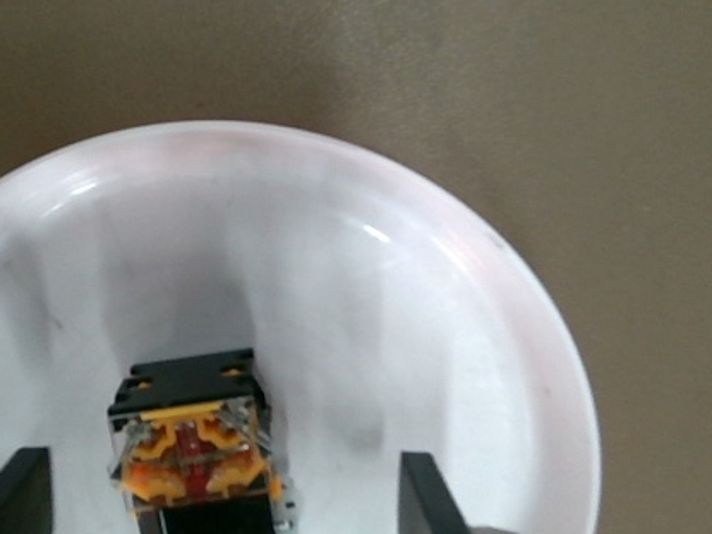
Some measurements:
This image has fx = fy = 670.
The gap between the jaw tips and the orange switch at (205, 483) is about 2.0 centimeters.
